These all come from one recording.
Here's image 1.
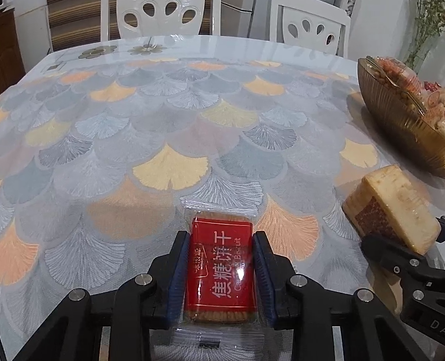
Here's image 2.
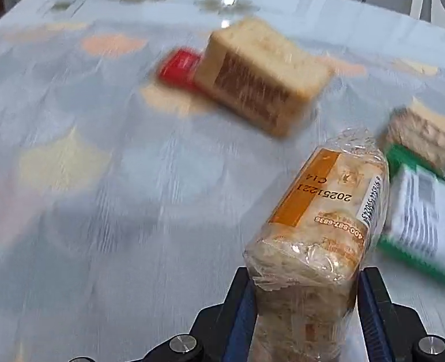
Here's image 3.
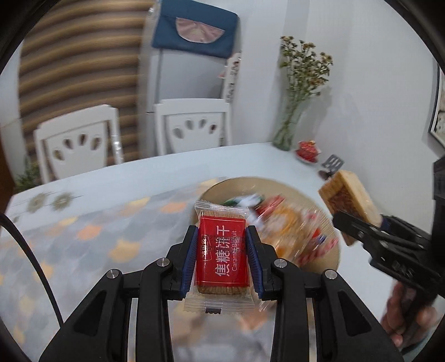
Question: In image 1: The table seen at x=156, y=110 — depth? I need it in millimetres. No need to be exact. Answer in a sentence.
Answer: It's about 212 millimeters away.

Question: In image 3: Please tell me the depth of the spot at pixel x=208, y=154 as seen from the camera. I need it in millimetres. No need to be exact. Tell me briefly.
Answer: 597 millimeters or so.

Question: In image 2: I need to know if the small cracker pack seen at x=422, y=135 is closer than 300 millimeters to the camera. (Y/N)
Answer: Y

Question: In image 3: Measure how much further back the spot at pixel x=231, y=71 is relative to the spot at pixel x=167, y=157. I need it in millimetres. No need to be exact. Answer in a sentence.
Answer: It's 199 millimeters farther away.

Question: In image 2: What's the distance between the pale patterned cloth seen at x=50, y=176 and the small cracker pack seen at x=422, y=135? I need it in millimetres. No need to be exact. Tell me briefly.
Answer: Around 233 millimeters.

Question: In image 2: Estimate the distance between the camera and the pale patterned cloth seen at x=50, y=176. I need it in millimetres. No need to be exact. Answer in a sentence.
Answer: I'd estimate 178 millimeters.

